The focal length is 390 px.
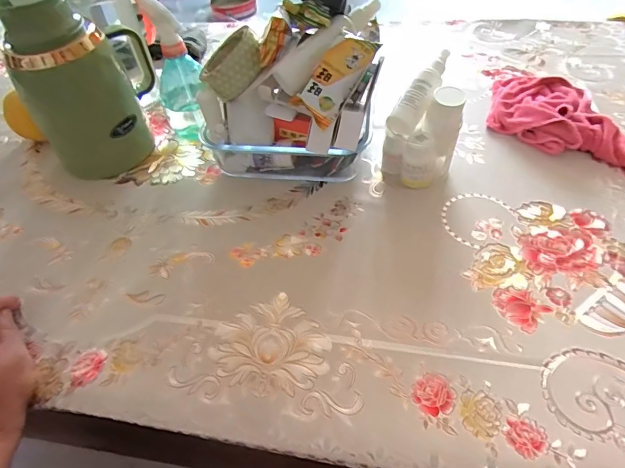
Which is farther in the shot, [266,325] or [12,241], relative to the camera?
[12,241]

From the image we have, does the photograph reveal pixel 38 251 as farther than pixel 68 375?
Yes

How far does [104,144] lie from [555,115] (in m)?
0.59

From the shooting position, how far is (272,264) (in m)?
0.44

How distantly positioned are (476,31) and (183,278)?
2.276 feet

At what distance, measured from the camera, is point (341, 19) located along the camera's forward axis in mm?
420

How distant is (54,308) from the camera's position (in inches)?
16.38

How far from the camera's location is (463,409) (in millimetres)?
338

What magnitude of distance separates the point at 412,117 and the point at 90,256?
1.347ft

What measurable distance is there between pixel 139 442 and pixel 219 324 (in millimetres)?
310

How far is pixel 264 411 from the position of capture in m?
0.34

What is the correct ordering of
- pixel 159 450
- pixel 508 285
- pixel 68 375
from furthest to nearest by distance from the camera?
pixel 159 450, pixel 508 285, pixel 68 375

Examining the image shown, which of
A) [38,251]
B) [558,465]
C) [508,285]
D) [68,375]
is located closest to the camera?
[558,465]

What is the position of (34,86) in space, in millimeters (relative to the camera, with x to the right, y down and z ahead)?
(-335, -178, 459)

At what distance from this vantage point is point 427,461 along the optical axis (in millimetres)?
317

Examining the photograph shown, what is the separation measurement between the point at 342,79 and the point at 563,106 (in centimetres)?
32.1

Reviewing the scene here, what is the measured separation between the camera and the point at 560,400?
34.1 cm

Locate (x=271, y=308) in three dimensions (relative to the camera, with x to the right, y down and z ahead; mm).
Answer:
(-42, 76, 406)

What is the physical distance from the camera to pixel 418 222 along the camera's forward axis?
1.537 ft

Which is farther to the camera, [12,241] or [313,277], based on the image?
[12,241]

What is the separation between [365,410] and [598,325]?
0.23m

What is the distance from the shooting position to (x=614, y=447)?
0.32 metres

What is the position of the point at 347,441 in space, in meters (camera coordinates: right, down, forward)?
(0.028, 0.170, 0.328)
